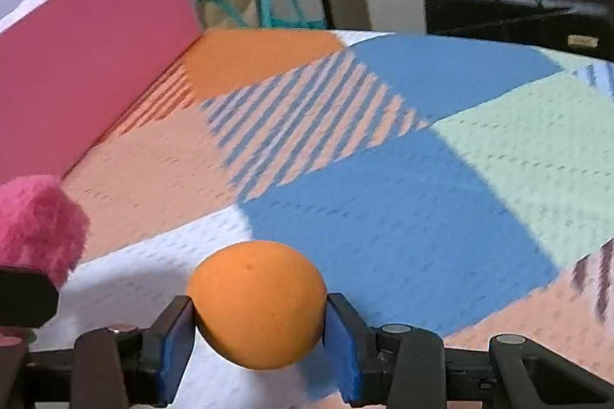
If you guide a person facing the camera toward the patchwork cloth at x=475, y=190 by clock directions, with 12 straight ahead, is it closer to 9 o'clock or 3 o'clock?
9 o'clock
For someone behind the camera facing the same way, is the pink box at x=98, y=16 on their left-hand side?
yes
